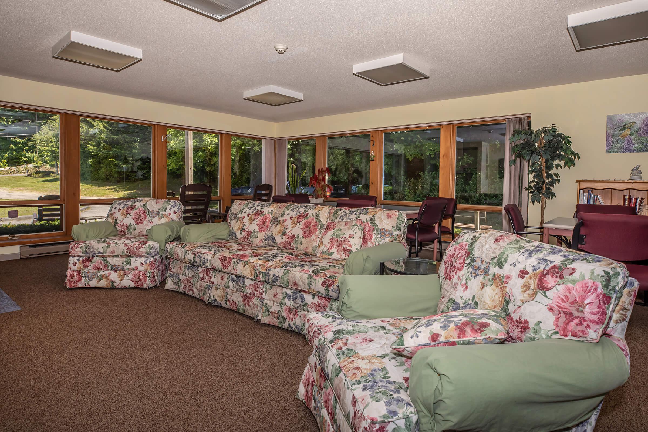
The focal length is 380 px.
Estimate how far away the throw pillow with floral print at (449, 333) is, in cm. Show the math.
Endpoints: (391, 345), (507, 325)
Physical size: about 40.1 cm
Size in the image = sqrt((507 - 391)^2 + (345 - 325)^2) = 118 px
Distance = focal length * physical size / size in the image = 380 * 40.1 / 118 = 129.1 cm
